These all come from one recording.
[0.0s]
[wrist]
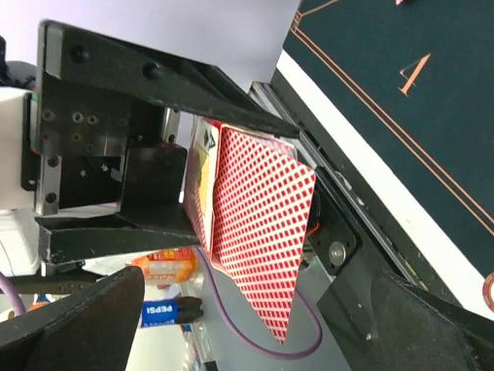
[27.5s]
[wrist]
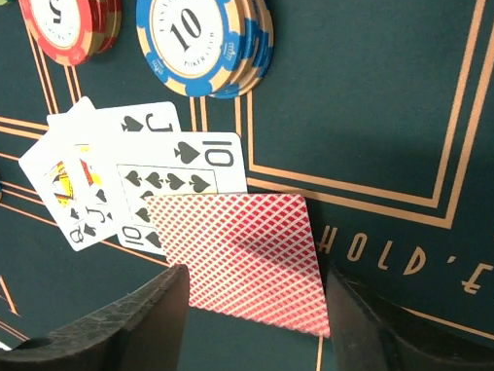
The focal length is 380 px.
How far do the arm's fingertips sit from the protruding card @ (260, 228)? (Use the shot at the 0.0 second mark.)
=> 2.0 centimetres
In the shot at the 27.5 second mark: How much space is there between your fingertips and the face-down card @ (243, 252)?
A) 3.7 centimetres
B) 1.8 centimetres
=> B) 1.8 centimetres
